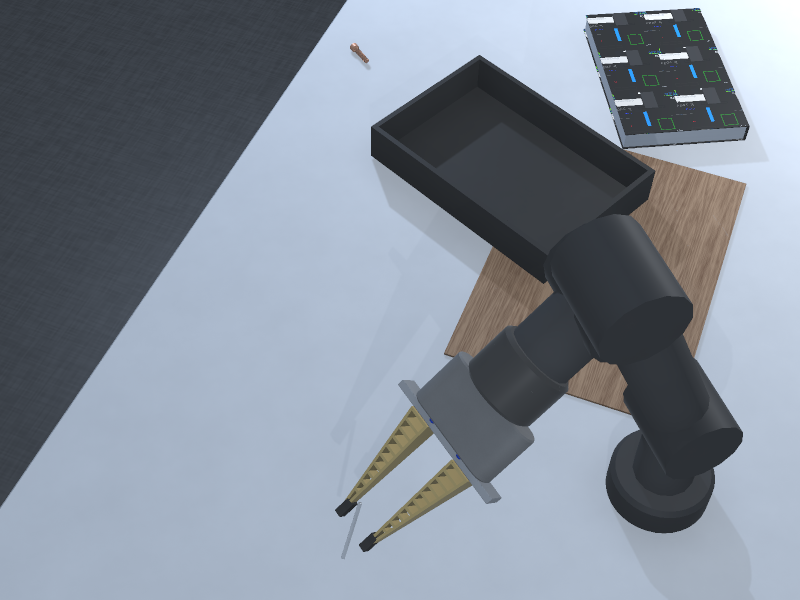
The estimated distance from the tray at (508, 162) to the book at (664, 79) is 0.2 m.
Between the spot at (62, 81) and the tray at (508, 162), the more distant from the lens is the spot at (62, 81).
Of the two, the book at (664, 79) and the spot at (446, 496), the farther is the book at (664, 79).
